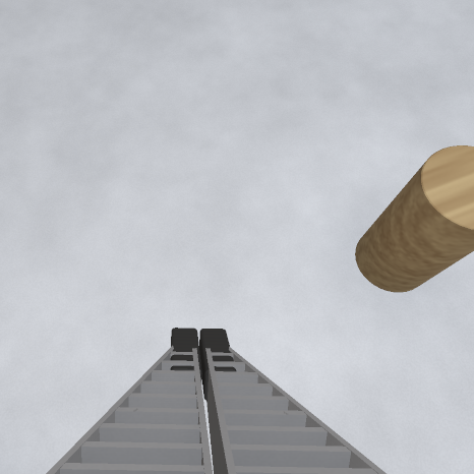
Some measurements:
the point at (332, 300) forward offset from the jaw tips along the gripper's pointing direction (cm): 5.0
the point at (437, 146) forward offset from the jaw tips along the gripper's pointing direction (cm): 10.3
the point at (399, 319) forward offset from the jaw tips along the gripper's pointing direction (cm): 4.2
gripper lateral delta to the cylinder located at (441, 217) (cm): right by 8.6
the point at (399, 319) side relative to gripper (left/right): right
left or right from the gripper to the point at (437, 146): right
